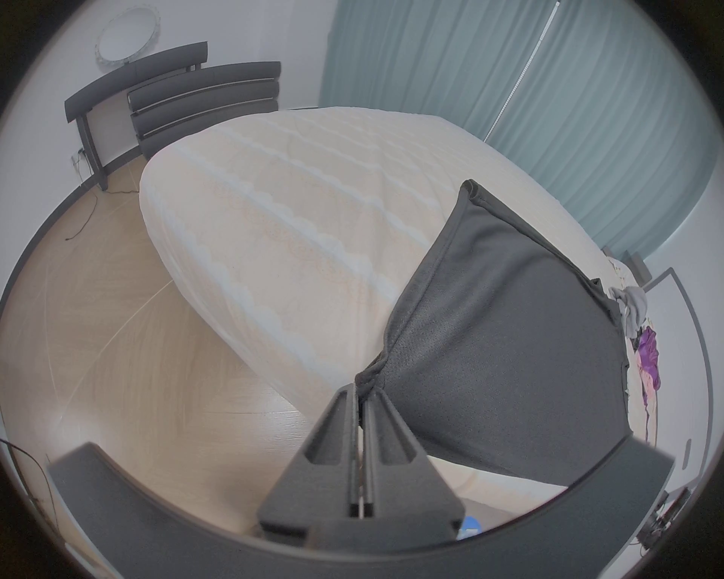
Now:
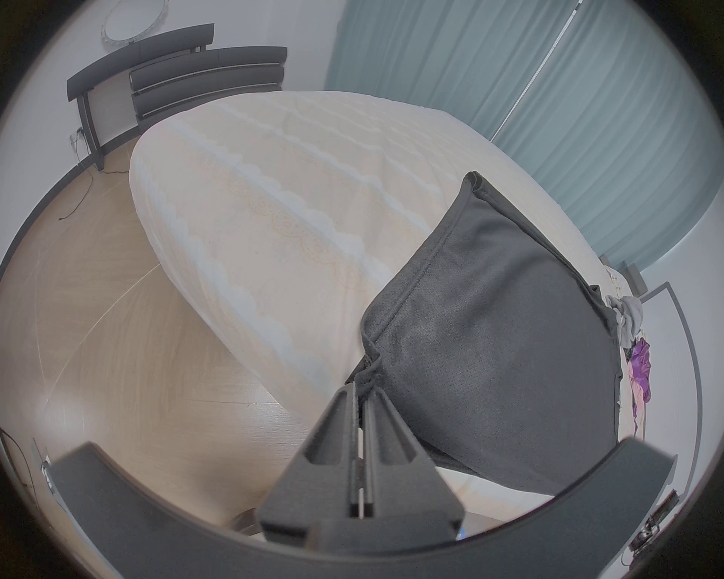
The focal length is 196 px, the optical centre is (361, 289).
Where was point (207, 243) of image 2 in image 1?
[231, 269]
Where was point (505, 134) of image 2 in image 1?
[500, 132]
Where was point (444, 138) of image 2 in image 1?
[439, 146]
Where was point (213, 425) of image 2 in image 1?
[231, 436]
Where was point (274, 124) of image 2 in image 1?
[278, 148]
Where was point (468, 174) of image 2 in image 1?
[465, 183]
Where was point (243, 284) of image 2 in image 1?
[268, 304]
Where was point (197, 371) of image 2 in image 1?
[212, 384]
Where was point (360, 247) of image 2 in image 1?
[368, 266]
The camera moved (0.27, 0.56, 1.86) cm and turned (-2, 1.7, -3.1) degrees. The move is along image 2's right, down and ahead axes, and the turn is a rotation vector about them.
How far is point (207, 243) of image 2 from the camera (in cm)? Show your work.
Same point in image 1: (231, 269)
Lens distortion: too large to triangulate
Estimated depth ≈ 11.2 cm
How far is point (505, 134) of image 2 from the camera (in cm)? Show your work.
Same point in image 1: (500, 132)
Lens distortion: too large to triangulate
Estimated depth ≈ 93.7 cm
